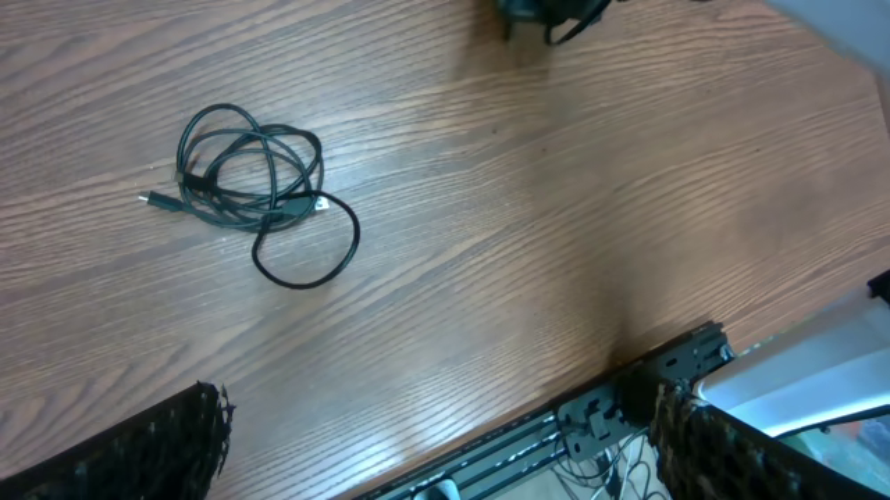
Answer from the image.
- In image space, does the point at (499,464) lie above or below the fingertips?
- Below.
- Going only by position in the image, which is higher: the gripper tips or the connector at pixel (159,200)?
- The connector at pixel (159,200).
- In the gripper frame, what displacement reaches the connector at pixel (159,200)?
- Left by 25.4 centimetres, down by 6.3 centimetres and forward by 30.4 centimetres.
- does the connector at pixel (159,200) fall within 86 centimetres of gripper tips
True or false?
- True.
